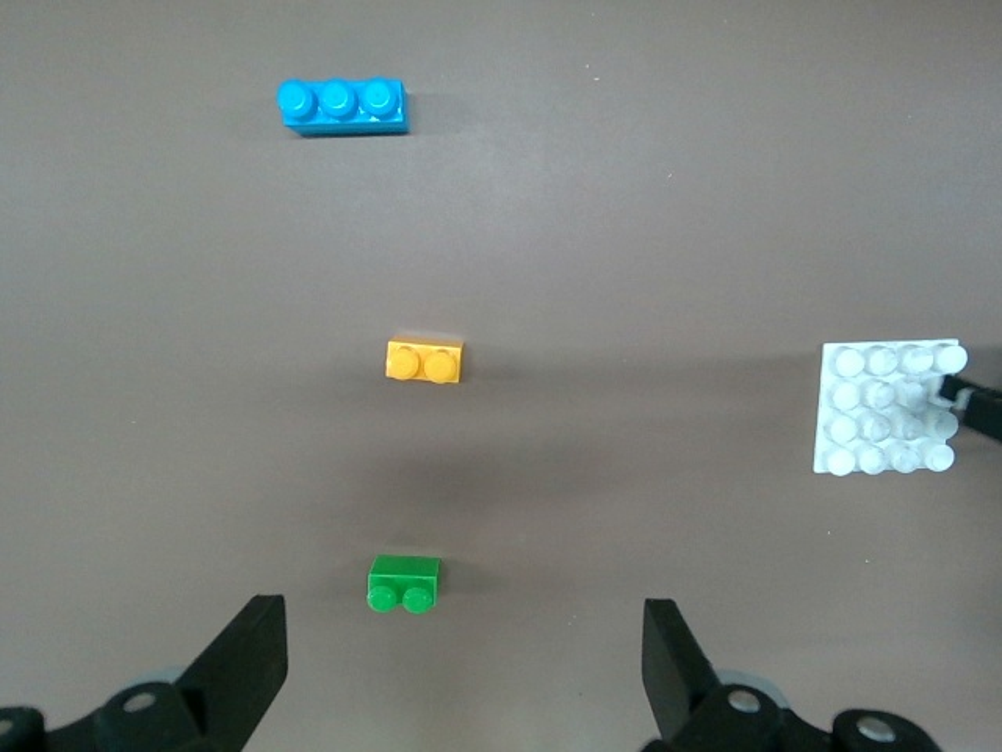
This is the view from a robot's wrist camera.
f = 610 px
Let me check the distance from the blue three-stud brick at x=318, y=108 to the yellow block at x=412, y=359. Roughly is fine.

~209 mm

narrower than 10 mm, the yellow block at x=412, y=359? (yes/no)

No

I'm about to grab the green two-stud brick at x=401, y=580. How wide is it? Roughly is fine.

~63 mm

